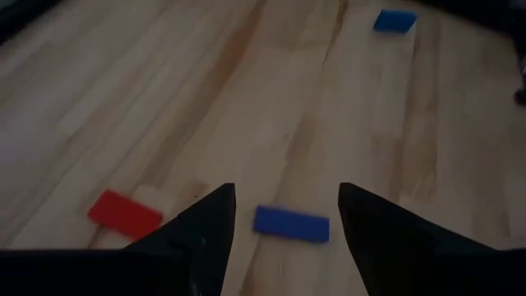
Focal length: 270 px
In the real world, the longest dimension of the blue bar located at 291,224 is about 3.0 inches.
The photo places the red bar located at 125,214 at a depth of 9.5 inches.
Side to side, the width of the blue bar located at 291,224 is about 1.1 inches.
